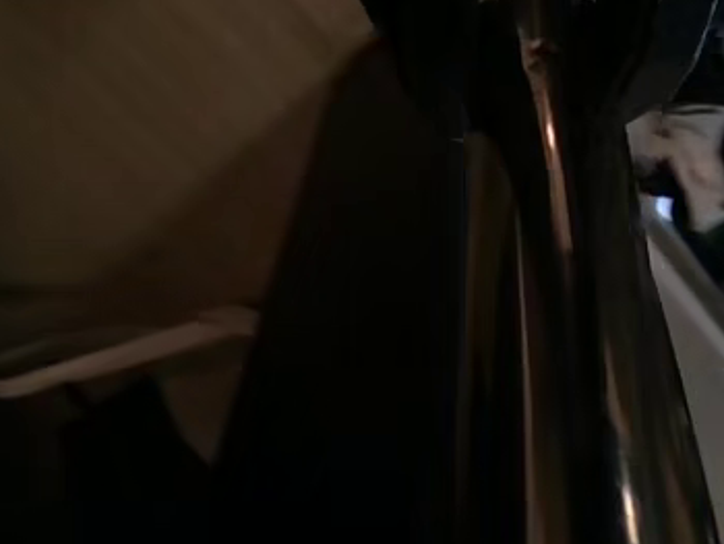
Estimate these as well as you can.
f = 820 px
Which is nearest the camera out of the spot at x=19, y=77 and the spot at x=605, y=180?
The spot at x=605, y=180
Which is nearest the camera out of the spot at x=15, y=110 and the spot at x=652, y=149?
The spot at x=652, y=149
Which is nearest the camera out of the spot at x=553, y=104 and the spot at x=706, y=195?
The spot at x=553, y=104
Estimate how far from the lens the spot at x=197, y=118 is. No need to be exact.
102 cm
